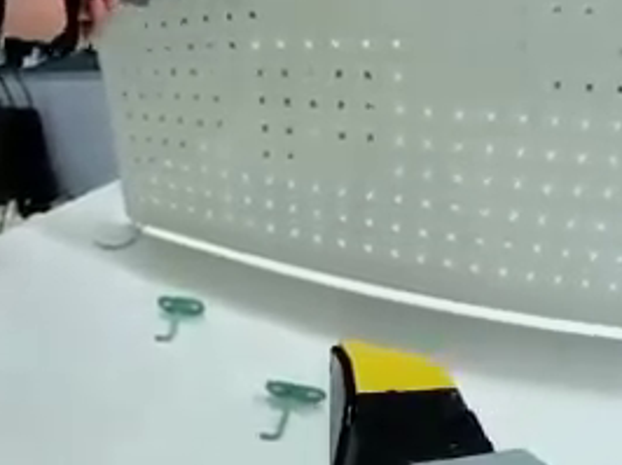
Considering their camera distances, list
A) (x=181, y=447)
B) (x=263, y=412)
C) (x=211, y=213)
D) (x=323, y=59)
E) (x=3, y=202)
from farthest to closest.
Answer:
(x=3, y=202) > (x=211, y=213) > (x=323, y=59) > (x=263, y=412) > (x=181, y=447)

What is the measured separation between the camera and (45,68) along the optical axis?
89.59 inches

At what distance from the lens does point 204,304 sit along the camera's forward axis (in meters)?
0.442

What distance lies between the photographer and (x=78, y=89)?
83.38 inches

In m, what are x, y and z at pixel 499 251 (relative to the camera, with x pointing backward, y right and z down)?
(-0.399, 0.160, 0.022)

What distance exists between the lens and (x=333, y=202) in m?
0.450

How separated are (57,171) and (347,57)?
2.491 metres

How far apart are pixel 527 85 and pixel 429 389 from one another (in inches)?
11.86

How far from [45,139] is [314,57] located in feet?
7.964

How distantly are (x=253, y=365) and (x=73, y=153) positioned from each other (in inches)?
90.96

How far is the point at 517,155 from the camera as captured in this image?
1.171 feet

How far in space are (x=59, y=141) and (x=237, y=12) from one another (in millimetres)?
2287

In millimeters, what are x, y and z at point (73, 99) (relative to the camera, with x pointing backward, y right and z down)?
(-2149, -1150, -640)

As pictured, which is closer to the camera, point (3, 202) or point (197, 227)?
point (197, 227)

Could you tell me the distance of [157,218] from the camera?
1.876ft

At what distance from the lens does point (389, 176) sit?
41.4cm

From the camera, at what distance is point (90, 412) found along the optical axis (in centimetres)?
33.3

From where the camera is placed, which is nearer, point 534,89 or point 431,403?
point 431,403

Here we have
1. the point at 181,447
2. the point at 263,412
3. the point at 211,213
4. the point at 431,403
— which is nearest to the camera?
the point at 431,403

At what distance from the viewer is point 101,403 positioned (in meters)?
0.343

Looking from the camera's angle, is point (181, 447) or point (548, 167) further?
point (548, 167)

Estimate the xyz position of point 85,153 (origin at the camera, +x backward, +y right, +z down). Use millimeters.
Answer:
(-2286, -1133, -386)

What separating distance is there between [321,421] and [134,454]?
0.129m
